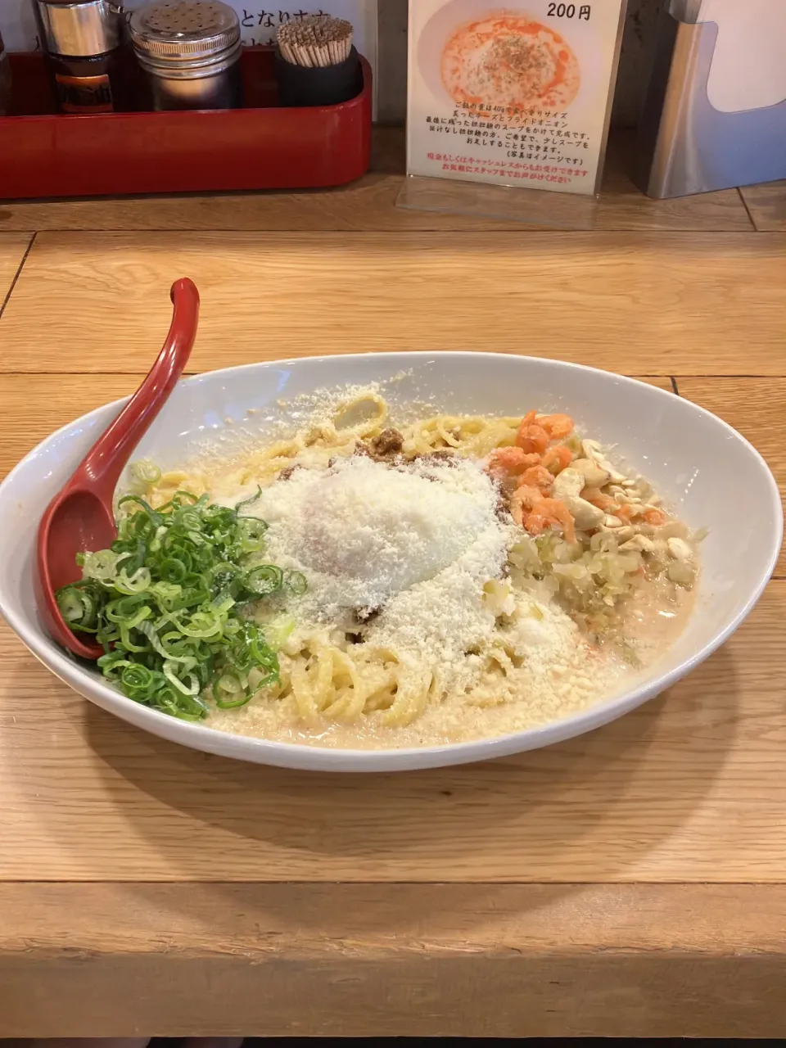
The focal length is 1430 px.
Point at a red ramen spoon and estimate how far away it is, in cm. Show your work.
Position in the image: (103, 476)
Endpoints: (43, 621), (191, 281)
Size in the image = √((191 − 43)² + (621 − 281)²) = 371 px
Physical size ≈ 13.5 cm
Distance = focal length × physical size / size in the image = 1430 × 13.5 / 371 = 52.0 cm
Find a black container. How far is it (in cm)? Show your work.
Position in the image: (318, 82)
Endpoints: (277, 83), (362, 79)
Size in the image = √((362 − 277)² + (83 − 79)²) = 85 px
Physical size ≈ 4.3 cm
Distance = focal length × physical size / size in the image = 1430 × 4.3 / 85 = 72.3 cm
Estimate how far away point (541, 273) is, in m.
0.720
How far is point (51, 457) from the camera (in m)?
0.525
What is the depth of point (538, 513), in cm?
52.6
